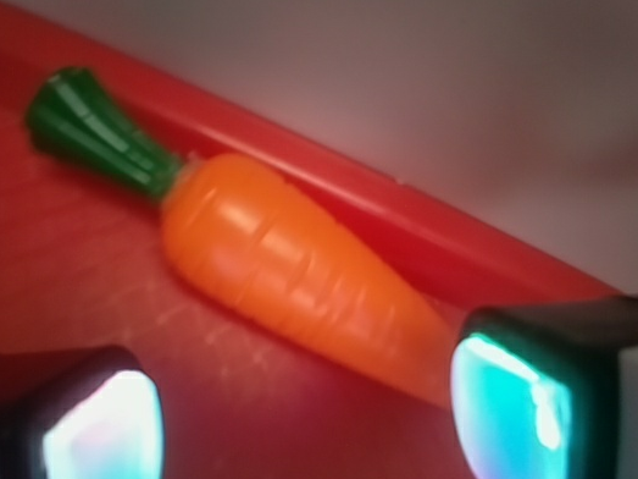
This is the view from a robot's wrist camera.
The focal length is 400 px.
Checking: how far is pixel (309, 441) from my camera right now? Measure in inches. Leave out the unit. 3.7
Find the depth of pixel (101, 47). Measure in inches. Leave out the unit. 3.5
From the camera's point of view, is pixel (29, 188) more than 2.4 inches away? Yes or no? Yes
Give me the range from the camera to pixel (0, 122). Measure in inches. Leave out the unit. 3.6
Checking: how far is pixel (417, 336) from my camera right now? Measure in inches. Leave out the unit. 3.3
